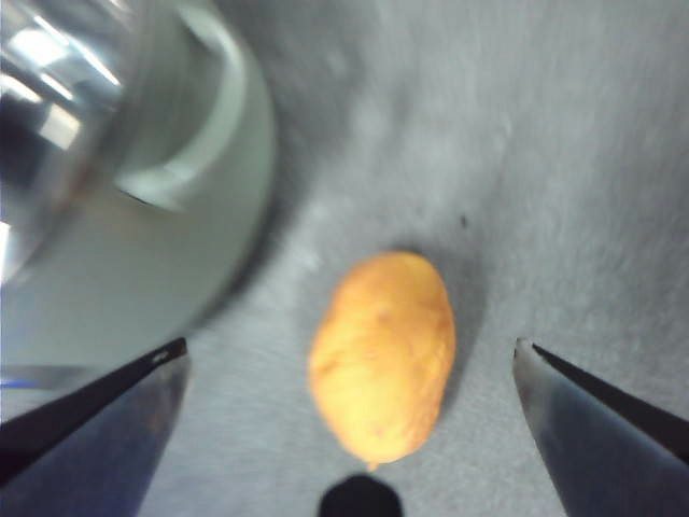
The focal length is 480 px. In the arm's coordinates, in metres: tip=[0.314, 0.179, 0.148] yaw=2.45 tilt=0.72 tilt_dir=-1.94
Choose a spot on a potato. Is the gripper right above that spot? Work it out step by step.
Potato: pixel (381, 354)
Where the gripper would land: (395, 369)
Error right in the picture ≈ -0.004 m
Error up in the picture ≈ 0.005 m
Picture right, in the arm's axes = (cos(yaw), sin(yaw)) = (cos(2.45), sin(2.45)) = (-0.770, 0.638)
Picture up, in the arm's axes = (-sin(yaw), cos(yaw)) = (-0.638, -0.770)
Move = error right × picture right + error up × picture up = -0.004 × (-0.770, 0.638) + 0.005 × (-0.638, -0.770) = (0.000, -0.006) m
Goal = tip + move = (0.314, 0.179) + (0.000, -0.006) = (0.314, 0.173) m
Length of the move = √(0.000² + (-0.006)²) = 0.006 m
Lined up (within 0.02 m)? 0.006 < 0.02, so yes
